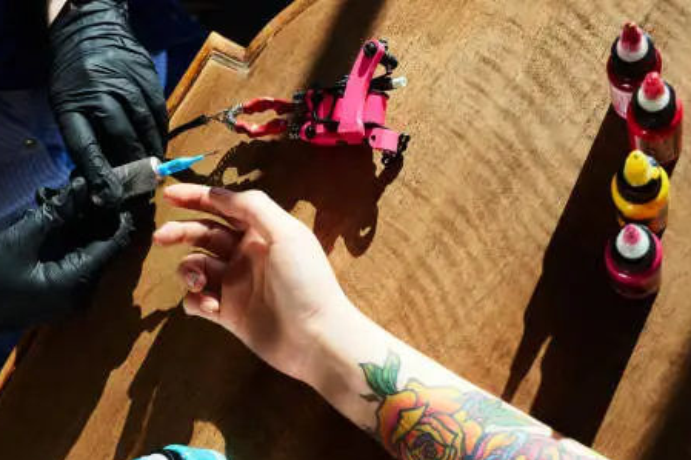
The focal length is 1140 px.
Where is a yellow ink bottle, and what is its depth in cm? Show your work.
Position in the image: (642, 193)
Opposite edges: (634, 151), (656, 234)
Span in the image = √((656 - 634)² + (234 - 151)²) = 86 px
Real span ≈ 5.2 cm
Distance = focal length × real span / span in the image = 1140 × 5.2 / 86 = 68.9 cm
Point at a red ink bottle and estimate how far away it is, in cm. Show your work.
Position in the image: (630, 65)
Opposite edges: (617, 113), (640, 28)
Span in the image = √((640 - 617)² + (113 - 28)²) = 88 px
Real span ≈ 5.4 cm
Distance = focal length × real span / span in the image = 1140 × 5.4 / 88 = 70.0 cm
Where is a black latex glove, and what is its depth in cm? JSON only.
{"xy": [23, 273], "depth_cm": 80.4}
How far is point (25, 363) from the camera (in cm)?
84.3
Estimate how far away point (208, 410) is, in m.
0.790
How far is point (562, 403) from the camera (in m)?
0.719
